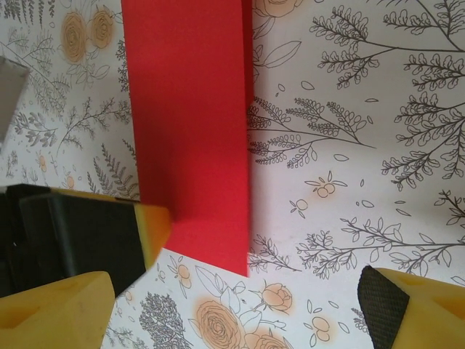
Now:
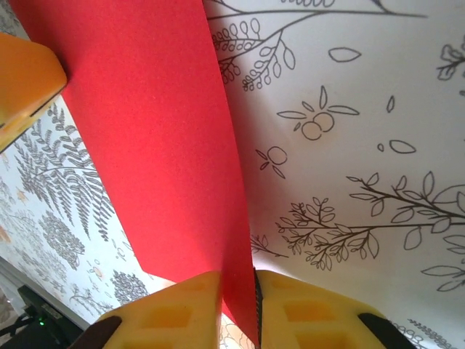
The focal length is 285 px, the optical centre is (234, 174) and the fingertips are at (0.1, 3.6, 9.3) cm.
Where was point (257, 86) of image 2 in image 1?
[295, 166]
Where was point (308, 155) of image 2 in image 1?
[319, 205]
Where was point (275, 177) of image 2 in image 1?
[299, 217]
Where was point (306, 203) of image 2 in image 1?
[316, 234]
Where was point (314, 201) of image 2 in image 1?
[321, 233]
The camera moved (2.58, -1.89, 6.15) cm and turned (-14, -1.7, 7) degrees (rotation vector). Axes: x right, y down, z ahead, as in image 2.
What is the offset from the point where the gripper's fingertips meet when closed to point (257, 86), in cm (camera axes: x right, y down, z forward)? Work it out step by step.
In image 1: (295, 166)
Lens distortion: small
With the camera's turn undone = (295, 166) rotated by (14, 1.7, -7) degrees = (301, 86)
Shift in x = 301 - 257 = 44 px
Pixels from centre = 301 - 234 = 67 px
Depth = (focal length · move right - pixels from centre · move ahead) / shift = (285 · 2.58 - 67 · 6.15) / 44 = (735.3 - 412.05) / 44 = 323.25 / 44 = 7.3 cm
Right of the camera = (x - centre x) · depth / focal length = (257 - 234) · 7.3 / 285 = 0.6 cm
Down from the camera = (y - centre y) · depth / focal length = (86 - 174) · 7.3 / 285 = -2.3 cm
Offset = (right, down, depth) - fingertips = (0.6, -2.3, 7.3) - (0.1, 3.6, 9.3) = (0.5, -5.9, -2.0) cm
Is that point where the fingertips would close? no
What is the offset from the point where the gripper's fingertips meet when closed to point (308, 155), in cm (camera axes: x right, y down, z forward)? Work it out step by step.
In image 1: (319, 205)
Lens distortion: small
With the camera's turn undone = (319, 205) rotated by (14, 1.7, -7) degrees = (328, 124)
Shift in y = 124 - 155 = -31 px
Pixels from centre = 124 - 174 = -50 px
Depth = (focal length · move down - pixels from centre · move ahead) / shift = (285 · (-1.89) - (-50) · 6.15) / (-31) = (-538.65 - (-307.5)) / (-31) = -231.15 / (-31) = 7.5 cm
Right of the camera = (x - centre x) · depth / focal length = (308 - 234) · 7.5 / 285 = 1.9 cm
Down from the camera = (y - centre y) · depth / focal length = (155 - 174) · 7.5 / 285 = -0.5 cm
Offset = (right, down, depth) - fingertips = (1.9, -0.5, 7.5) - (0.1, 3.6, 9.3) = (1.8, -4.1, -1.8) cm
Is that point where the fingertips would close? no
